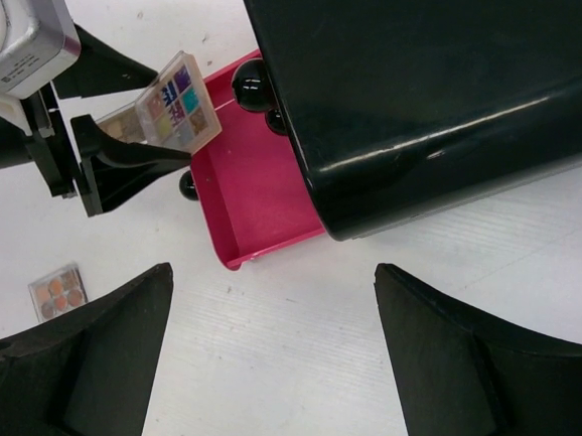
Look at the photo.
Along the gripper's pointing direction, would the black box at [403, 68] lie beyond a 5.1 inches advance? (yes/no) No.
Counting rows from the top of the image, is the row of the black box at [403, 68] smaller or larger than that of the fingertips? Smaller.
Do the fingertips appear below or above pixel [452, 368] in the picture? Above.
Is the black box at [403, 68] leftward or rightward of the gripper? Right.
